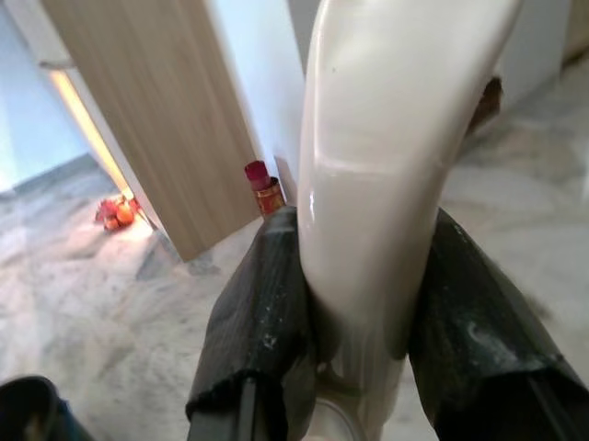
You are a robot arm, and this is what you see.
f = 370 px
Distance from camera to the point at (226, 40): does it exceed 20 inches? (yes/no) yes
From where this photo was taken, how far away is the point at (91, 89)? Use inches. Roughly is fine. 41 inches
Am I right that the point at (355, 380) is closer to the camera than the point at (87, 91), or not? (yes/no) yes
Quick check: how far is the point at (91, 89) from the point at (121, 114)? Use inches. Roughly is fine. 4 inches
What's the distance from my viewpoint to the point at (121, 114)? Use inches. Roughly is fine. 44 inches
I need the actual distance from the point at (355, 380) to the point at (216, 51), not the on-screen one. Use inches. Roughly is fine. 51 inches
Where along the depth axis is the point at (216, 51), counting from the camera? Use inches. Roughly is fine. 48 inches
